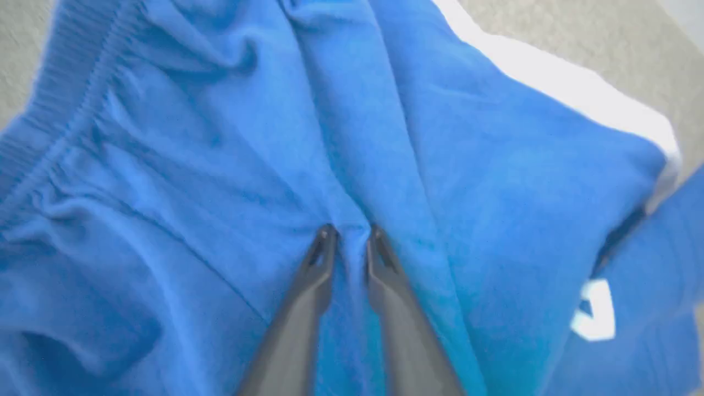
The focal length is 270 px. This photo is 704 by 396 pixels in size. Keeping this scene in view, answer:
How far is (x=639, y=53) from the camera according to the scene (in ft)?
0.465

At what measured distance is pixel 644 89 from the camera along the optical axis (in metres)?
0.136

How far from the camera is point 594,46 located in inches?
5.32

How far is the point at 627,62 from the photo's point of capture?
138mm

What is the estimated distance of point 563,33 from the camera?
0.132m

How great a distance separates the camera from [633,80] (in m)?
0.136

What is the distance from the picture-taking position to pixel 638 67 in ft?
0.455
